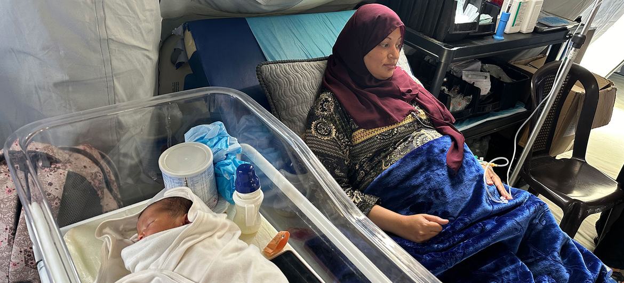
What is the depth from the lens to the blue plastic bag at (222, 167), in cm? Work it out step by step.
Edge pixels: (187, 131), (233, 203)
True size parallel to the image plane ≈ 22.4 cm
Apparent size = √((233 − 187)² + (203 − 131)²) = 85 px
Focal length ≈ 410 px
Distance from the camera = focal length × true size / apparent size = 410 × 22.4 / 85 = 108.0 cm
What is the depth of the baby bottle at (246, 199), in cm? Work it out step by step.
Edge pixels: (251, 164), (243, 234)
True size parallel to the image plane ≈ 15.9 cm
Apparent size = √((251 − 243)² + (234 − 164)²) = 70 px
Distance from the camera = focal length × true size / apparent size = 410 × 15.9 / 70 = 93.1 cm
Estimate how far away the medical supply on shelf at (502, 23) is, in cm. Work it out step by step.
Edge pixels: (505, 11), (497, 39)
True size parallel to the image plane ≈ 14.3 cm
Apparent size = √((505 − 497)² + (39 − 11)²) = 29 px
Distance from the camera = focal length × true size / apparent size = 410 × 14.3 / 29 = 202.2 cm
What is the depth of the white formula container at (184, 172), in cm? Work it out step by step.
Edge pixels: (207, 145), (207, 206)
True size parallel to the image plane ≈ 14.6 cm
Apparent size = 206 − 145 = 61 px
Distance from the camera = focal length × true size / apparent size = 410 × 14.6 / 61 = 98.1 cm
